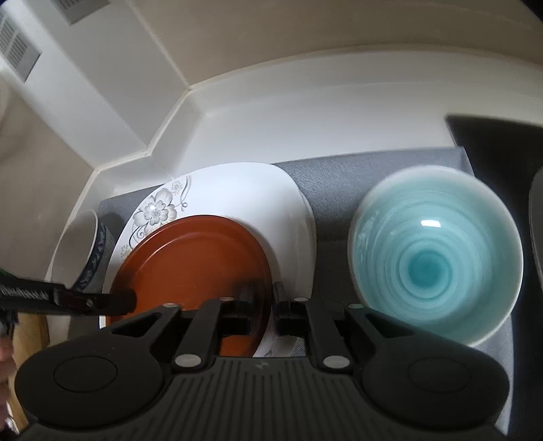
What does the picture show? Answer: A black gripper reaches toward a reddish-brown dish lying on a white plate, with a pale teal bowl to the right.
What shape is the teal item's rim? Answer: Round
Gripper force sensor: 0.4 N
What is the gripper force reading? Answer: 0.4 N
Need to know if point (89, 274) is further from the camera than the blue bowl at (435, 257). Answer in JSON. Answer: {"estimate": true}
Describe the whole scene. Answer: Several dishes sit on a grey surface beside a pale, raised edge. A reddish-brown dish rests on a white plate with a floral pattern, and a pale teal bowl or cup is on the right. Black gripper parts fill the bottom of the view.
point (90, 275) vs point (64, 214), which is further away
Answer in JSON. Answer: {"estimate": "point (64, 214)"}
